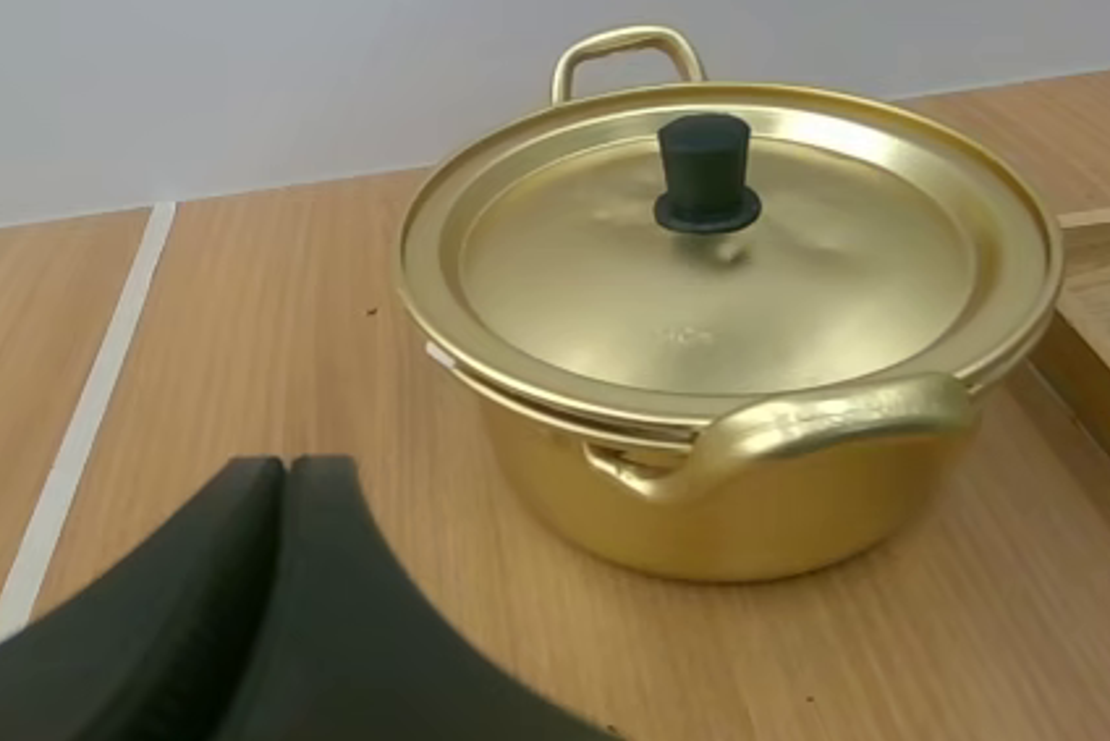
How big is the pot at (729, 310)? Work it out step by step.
True size ~ 16.5 cm
Edge pixels: (477, 143), (951, 461)
Size in the image = sqrt((951 - 477)**2 + (461 - 143)**2) = 571 px
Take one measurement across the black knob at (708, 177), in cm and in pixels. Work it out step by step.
True size ~ 3.1 cm
Edge pixels: (708, 113), (708, 231)
Size in the image = 231 - 113 = 118 px
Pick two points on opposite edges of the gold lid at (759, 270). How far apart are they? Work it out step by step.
True size ~ 16.8 cm
Edge pixels: (445, 163), (1017, 358)
Size in the image = sqrt((1017 - 445)**2 + (358 - 163)**2) = 604 px
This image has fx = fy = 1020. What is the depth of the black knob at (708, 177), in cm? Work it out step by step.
Distance from the camera = focal length * true size / size in the image = 1020 * 3.1 / 118 = 26.8 cm
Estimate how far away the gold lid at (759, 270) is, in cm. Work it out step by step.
Distance from the camera = focal length * true size / size in the image = 1020 * 16.8 / 604 = 28.4 cm
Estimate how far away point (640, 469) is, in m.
0.23
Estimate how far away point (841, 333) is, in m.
0.24
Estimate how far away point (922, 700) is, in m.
0.23
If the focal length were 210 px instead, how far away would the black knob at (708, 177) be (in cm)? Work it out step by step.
Distance from the camera = focal length * true size / size in the image = 210 * 3.1 / 118 = 5.5 cm
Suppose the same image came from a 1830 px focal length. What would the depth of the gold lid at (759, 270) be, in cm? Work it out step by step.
Distance from the camera = focal length * true size / size in the image = 1830 * 16.8 / 604 = 50.9 cm
